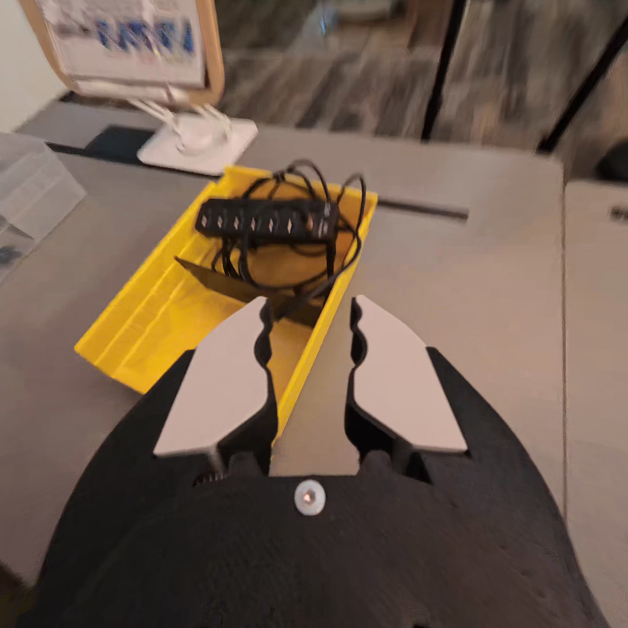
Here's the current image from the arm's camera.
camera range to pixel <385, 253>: 15.2 in.
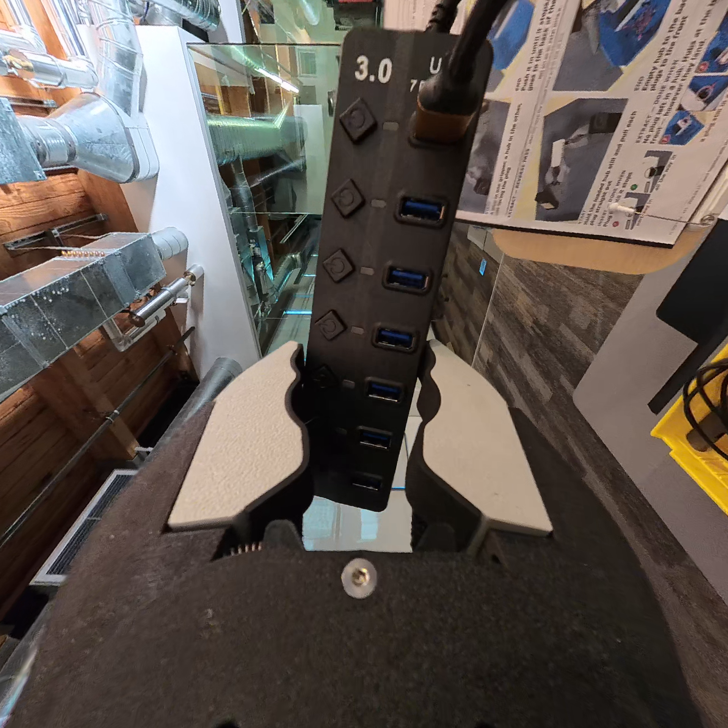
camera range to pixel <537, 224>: 16.5 in.
